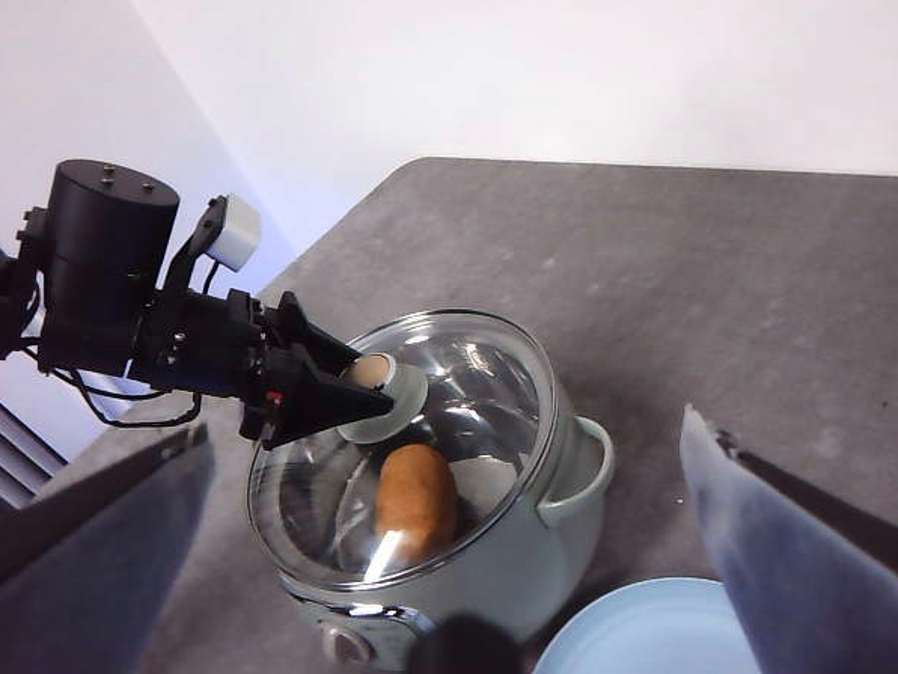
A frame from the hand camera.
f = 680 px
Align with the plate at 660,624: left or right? right
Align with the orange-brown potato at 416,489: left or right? left
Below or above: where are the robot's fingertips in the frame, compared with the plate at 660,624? above
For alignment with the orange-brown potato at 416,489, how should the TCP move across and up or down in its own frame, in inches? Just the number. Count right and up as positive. -1.0, -8.7
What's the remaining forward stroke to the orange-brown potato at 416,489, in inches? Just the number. 11.4
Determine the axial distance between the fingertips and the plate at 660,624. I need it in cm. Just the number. 22.5
